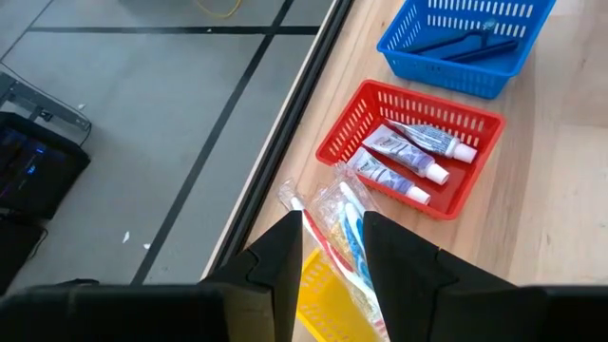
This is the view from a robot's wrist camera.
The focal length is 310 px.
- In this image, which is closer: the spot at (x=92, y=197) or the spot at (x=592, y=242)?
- The spot at (x=592, y=242).
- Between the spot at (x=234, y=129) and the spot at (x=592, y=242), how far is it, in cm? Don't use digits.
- One hundred sixty-three centimetres.
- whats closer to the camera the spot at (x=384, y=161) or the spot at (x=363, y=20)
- The spot at (x=384, y=161).
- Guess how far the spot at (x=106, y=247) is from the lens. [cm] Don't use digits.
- One hundred sixty-five centimetres.
